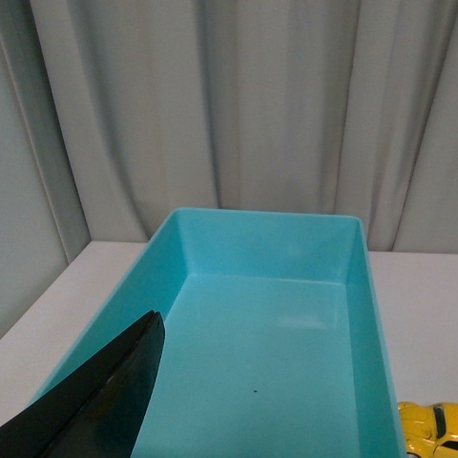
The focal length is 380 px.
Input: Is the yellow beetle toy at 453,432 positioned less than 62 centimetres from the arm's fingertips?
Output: Yes
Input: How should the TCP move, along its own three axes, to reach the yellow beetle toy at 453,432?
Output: Right: 13.1 centimetres, down: 21.4 centimetres, forward: 10.2 centimetres
